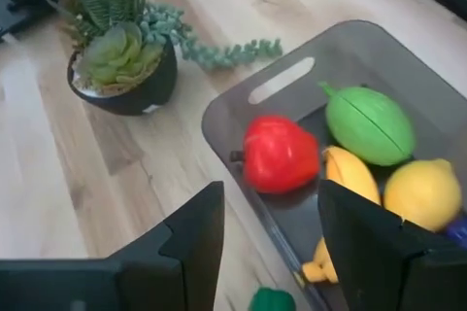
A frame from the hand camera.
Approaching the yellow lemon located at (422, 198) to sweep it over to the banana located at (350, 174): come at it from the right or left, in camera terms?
right

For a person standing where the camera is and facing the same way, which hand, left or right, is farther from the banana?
left

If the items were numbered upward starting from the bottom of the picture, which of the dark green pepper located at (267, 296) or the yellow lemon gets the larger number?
the yellow lemon

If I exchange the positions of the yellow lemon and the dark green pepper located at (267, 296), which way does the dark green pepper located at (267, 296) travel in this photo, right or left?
right

